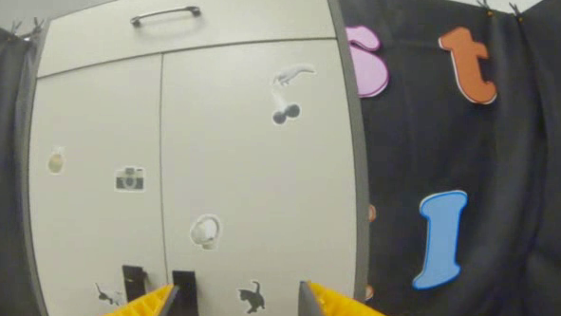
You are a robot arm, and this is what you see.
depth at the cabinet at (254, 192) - 14.5 inches
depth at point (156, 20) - 16.0 inches
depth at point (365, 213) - 14.4 inches
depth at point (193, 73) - 15.3 inches
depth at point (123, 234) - 14.1 inches
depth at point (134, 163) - 14.6 inches
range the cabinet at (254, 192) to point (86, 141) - 10.1 inches
